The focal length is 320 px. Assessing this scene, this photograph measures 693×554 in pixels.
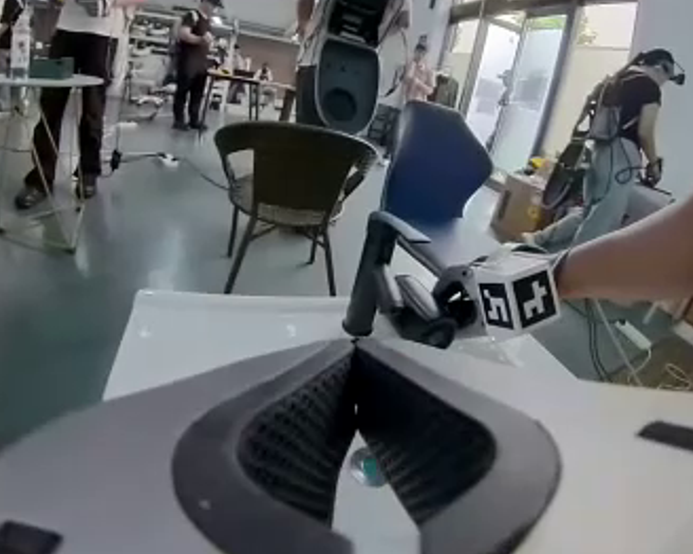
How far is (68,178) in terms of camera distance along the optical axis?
54.95 inches

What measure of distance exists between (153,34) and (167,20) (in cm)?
37.0

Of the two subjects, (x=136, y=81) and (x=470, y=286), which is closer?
(x=470, y=286)

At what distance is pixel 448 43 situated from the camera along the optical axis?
4.105 meters

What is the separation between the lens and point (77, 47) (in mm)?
1034

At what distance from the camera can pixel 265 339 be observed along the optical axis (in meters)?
0.434

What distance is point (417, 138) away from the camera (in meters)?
0.921

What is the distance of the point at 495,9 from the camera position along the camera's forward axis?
9.987ft

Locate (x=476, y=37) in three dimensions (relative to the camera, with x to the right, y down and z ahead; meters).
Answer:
(1.921, -3.284, 3.458)

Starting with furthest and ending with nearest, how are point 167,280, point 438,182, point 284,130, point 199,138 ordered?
1. point 199,138
2. point 167,280
3. point 438,182
4. point 284,130

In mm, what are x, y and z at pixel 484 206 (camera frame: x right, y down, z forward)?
(1447, -678, 3121)

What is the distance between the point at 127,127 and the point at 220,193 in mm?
1889

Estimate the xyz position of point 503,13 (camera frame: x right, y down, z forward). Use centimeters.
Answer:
(215.6, -329.7, 295.8)

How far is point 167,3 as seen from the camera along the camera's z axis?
3.737 m

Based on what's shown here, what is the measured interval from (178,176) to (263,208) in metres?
1.499

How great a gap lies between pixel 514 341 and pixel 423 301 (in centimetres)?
20.5

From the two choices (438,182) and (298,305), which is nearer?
(298,305)

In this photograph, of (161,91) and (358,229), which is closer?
(358,229)

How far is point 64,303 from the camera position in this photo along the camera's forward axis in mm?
912

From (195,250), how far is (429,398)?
1491mm

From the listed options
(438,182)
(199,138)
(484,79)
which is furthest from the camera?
(484,79)

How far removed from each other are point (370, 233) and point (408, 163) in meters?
0.629

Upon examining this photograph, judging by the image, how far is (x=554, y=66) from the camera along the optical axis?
2612mm
